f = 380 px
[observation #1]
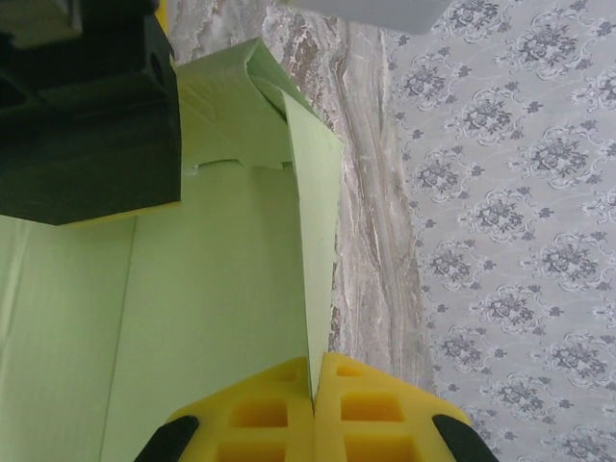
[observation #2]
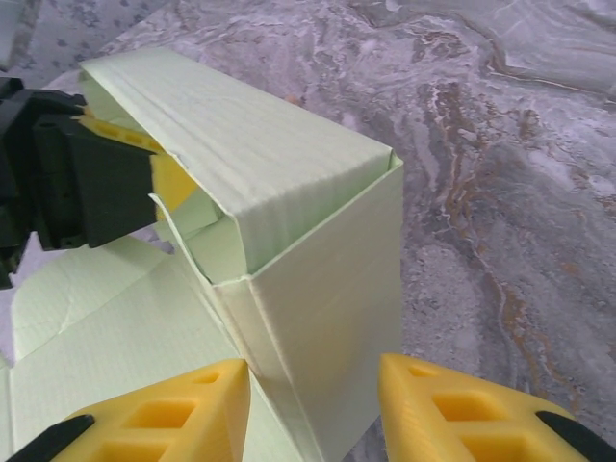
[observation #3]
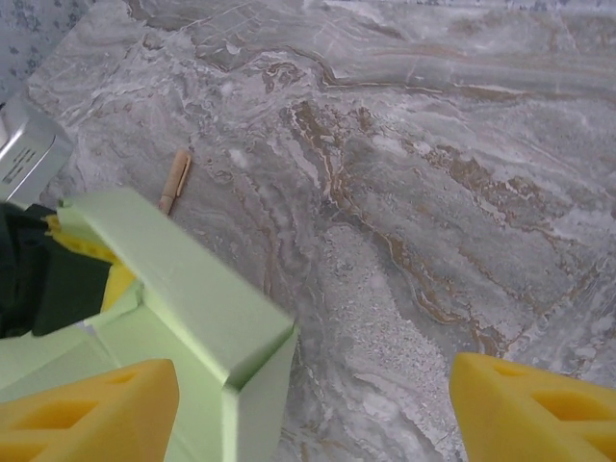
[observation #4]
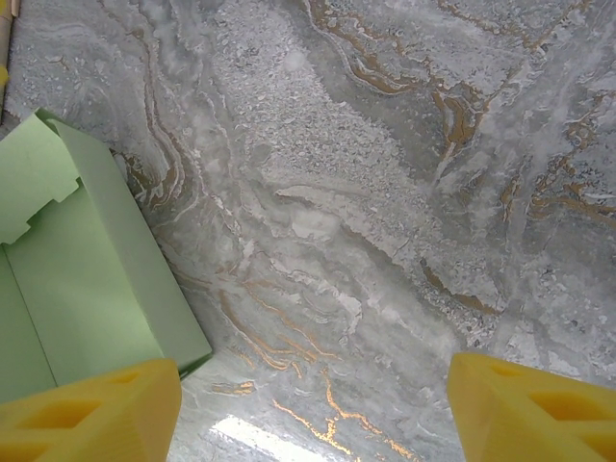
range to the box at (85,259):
227 mm
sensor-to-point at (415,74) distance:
187 mm
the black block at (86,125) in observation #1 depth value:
74 mm
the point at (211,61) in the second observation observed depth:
447 mm
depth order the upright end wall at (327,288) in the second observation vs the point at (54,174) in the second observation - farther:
the point at (54,174) in the second observation
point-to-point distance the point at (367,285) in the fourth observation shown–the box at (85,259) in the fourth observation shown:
170 mm
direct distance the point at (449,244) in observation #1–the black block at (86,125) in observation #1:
468 mm
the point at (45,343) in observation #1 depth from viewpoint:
130 mm
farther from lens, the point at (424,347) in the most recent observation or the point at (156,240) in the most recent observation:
the point at (156,240) in the most recent observation
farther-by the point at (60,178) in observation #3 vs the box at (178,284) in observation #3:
293 mm
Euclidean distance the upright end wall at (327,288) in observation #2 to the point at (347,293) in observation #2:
8 mm
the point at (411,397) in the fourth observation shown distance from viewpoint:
167 mm
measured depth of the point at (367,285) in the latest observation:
179 mm
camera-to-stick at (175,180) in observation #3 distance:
398 mm
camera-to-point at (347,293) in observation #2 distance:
89 mm
